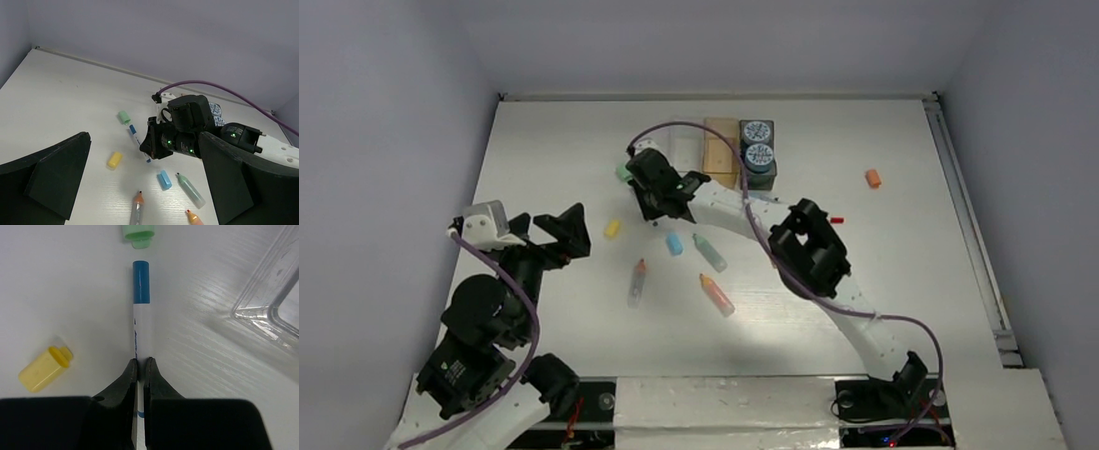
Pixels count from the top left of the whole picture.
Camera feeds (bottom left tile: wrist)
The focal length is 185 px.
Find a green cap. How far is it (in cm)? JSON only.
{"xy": [138, 232], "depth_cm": 13.4}
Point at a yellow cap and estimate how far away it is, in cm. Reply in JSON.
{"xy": [44, 367], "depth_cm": 15.1}
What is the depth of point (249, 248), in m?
0.14
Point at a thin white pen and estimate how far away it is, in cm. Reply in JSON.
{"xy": [141, 321], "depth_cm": 13.5}
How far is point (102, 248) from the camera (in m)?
0.15
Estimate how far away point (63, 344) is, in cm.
16.3
